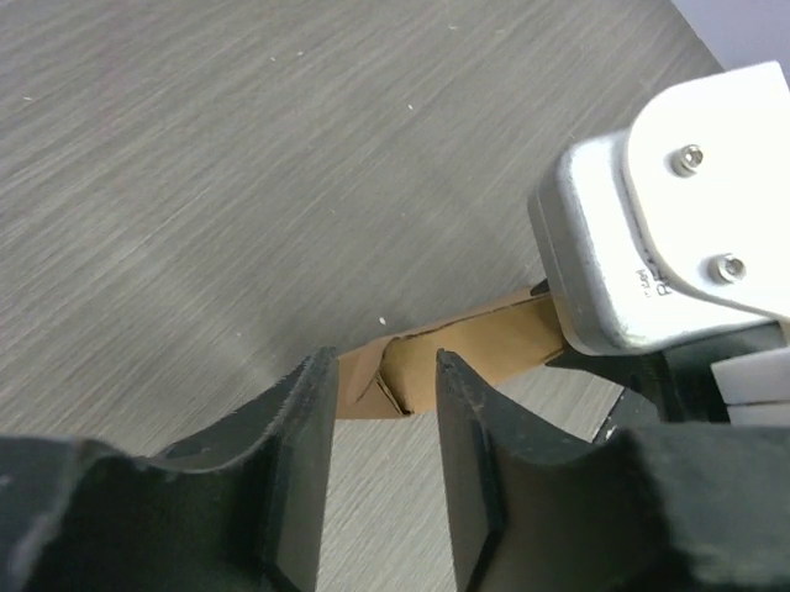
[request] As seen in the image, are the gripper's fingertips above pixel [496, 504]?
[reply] Yes.
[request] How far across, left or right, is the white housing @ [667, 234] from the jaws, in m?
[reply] Right: 0.048 m.
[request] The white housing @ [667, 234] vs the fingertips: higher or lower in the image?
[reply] Higher.
